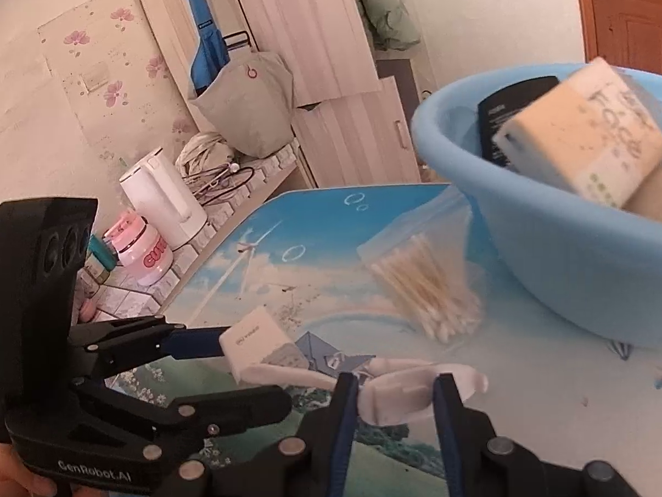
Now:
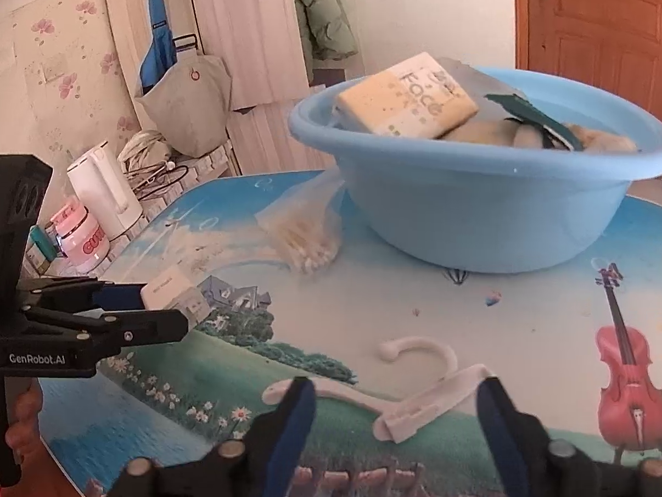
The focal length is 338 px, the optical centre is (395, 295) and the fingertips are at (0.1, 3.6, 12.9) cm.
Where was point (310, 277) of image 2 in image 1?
[449, 349]
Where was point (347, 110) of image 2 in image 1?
[529, 145]
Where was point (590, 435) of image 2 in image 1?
out of view
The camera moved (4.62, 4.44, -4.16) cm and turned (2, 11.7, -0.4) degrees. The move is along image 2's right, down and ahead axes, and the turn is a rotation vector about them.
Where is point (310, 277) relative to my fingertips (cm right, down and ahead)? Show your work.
In image 1: (449, 349)
Lens distortion: small
Corrected for the turn = (449, 349) rotated by (-2, -11.7, 0.4) degrees = (379, 361)
Parallax in y = 361 - 277 = 84 px
Pixels from centre = 361 - 295 = 66 px
Depth = (focal length × move down - pixels from centre × move ahead) / parallax = (338 × 4.44 - 66 × (-4.16)) / 84 = (1500.72 - (-274.56)) / 84 = 1775.28 / 84 = 21.1 cm
Right of the camera = (x - centre x) × depth / focal length = (310 - 395) × 21.1 / 338 = -5.3 cm
Down from the camera = (y - centre y) × depth / focal length = (277 - 295) × 21.1 / 338 = -1.1 cm
Offset = (right, down, depth) - fingertips = (-5.3, -1.1, 21.1) - (0.1, 3.6, 12.9) = (-5.4, -4.7, 8.2) cm
Would closing now pinch that exact spot? no
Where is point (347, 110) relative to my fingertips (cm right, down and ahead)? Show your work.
In image 1: (529, 145)
Lens distortion: too large to triangulate
Depth ≈ 14.3 cm
Right of the camera ≈ -2.3 cm
Down from the camera ≈ -8.8 cm
Offset = (right, down, depth) - fingertips = (-2.3, -8.8, 14.3) - (0.1, 3.6, 12.9) = (-2.4, -12.4, 1.4) cm
Would closing now pinch that exact spot? no
